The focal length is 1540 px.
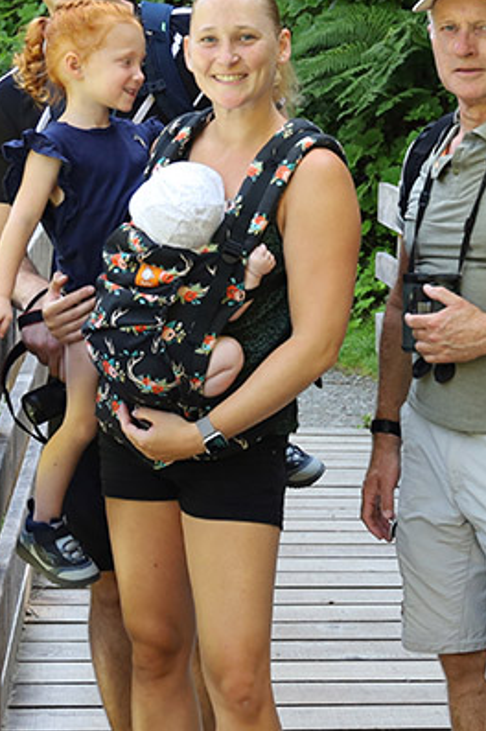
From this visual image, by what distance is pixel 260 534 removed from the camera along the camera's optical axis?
2.97m

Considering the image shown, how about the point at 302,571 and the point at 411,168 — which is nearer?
the point at 411,168

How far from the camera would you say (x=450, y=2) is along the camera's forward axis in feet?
10.2

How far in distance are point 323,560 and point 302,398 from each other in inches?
124

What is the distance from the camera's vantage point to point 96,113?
3.50m

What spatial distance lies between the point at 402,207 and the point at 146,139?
0.65 metres

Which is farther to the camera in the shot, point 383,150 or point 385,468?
point 383,150

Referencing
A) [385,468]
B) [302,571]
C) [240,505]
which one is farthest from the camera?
[302,571]

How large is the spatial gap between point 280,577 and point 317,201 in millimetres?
3119

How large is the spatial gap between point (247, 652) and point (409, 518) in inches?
21.4

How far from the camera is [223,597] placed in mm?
2959

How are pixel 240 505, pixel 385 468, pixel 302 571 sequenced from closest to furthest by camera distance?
pixel 240 505 < pixel 385 468 < pixel 302 571

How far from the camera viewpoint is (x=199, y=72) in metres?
2.99

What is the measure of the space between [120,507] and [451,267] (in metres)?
0.83

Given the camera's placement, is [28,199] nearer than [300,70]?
Yes

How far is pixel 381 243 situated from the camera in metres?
10.8

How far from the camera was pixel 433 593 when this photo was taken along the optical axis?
3.28m

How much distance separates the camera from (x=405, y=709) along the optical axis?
463 centimetres

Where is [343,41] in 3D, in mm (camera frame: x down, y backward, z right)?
(-2210, -10346, 683)

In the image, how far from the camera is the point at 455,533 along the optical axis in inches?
128

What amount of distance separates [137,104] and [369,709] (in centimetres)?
198

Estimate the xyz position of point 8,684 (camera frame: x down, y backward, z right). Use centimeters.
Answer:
(94, -466, -69)

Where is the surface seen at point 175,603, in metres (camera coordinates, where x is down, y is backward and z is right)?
(0.48, -3.14, -0.13)
